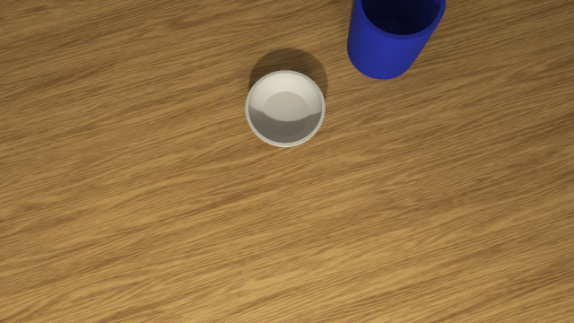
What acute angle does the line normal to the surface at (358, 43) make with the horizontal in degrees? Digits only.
1
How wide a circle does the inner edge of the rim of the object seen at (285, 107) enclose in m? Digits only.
0.09
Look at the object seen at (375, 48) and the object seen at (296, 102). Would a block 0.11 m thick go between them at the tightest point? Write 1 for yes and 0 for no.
0
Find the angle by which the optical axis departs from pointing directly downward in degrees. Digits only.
13
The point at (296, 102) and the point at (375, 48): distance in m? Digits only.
0.12
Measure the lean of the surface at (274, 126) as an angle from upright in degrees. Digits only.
90
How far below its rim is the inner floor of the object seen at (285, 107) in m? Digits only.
0.02
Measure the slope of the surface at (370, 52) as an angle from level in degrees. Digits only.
89
